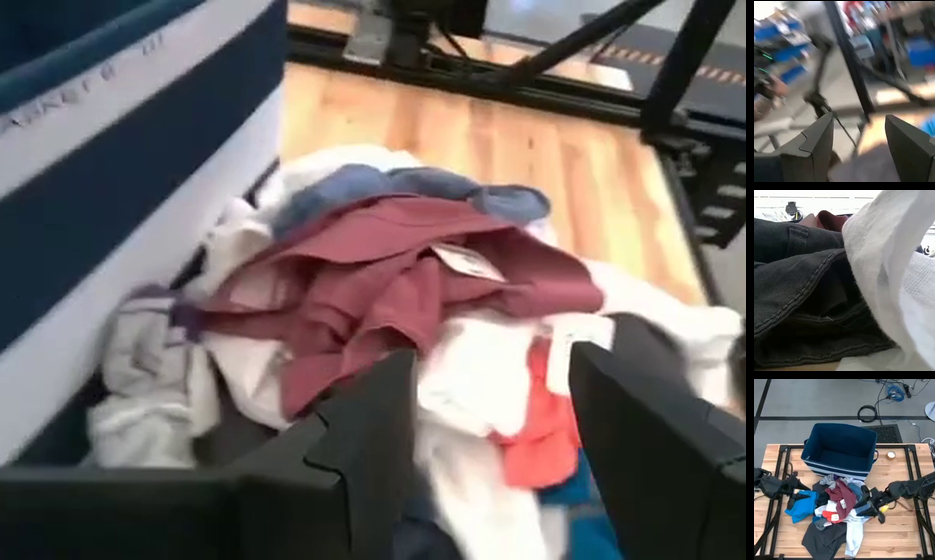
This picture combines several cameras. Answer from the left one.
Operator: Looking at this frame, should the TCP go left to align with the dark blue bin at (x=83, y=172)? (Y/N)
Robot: Y
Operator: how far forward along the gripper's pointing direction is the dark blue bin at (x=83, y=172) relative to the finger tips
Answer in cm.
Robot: 11.0
